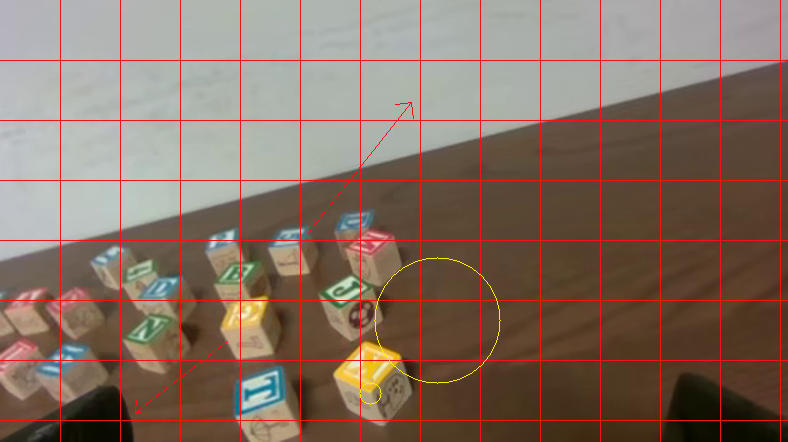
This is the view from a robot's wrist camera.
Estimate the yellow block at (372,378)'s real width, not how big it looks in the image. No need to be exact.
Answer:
The yellow block at (372,378) is approximately 4 centimeters in width.
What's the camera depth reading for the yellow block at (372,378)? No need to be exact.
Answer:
The yellow block at (372,378) sits 29 centimeters from the camera.
